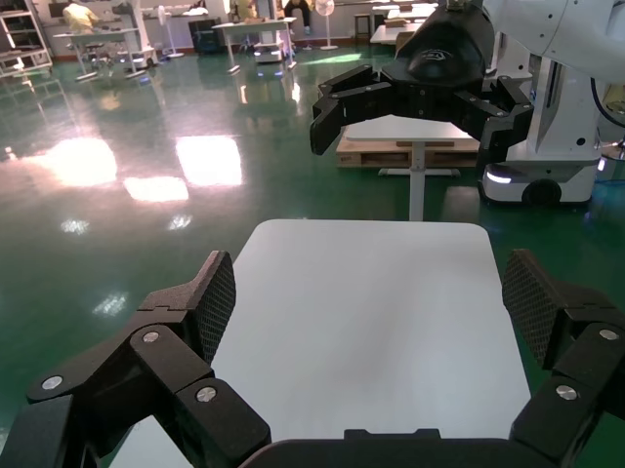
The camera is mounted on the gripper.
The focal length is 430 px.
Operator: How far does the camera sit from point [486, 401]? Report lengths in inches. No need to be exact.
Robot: 23 inches.
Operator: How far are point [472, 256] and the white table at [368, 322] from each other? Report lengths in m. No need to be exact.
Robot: 0.29 meters.
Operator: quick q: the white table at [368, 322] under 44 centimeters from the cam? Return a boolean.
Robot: False
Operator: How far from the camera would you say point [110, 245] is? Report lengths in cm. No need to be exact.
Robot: 229 centimeters.
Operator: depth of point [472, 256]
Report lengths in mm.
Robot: 866 millimeters.
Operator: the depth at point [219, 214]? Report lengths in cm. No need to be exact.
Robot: 252 centimeters.
